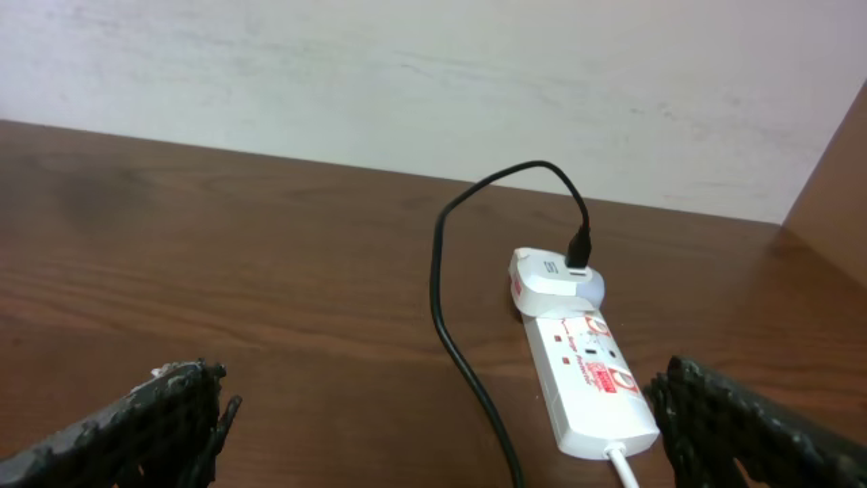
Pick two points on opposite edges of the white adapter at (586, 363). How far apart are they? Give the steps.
Actual span ≈ 6.2 cm
Opposite edges: (541, 380), (620, 351)
Span in the image = sqrt((620 - 541)^2 + (380 - 351)^2) = 84 px
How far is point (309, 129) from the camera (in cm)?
58.8
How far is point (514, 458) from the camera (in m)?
0.26
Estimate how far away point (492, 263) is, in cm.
44.2
